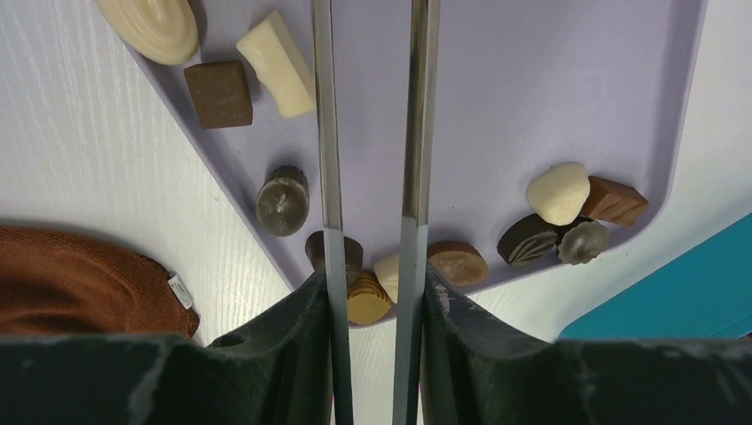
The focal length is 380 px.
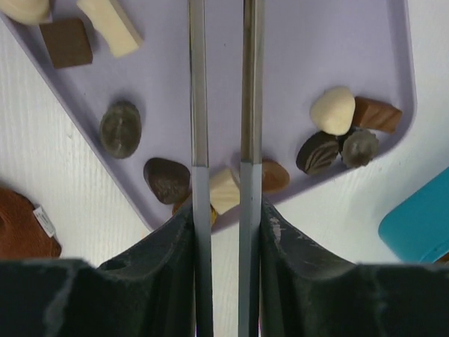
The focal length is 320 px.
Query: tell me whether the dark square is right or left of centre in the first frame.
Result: Left.
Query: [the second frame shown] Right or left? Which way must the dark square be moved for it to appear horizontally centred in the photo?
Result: Right.
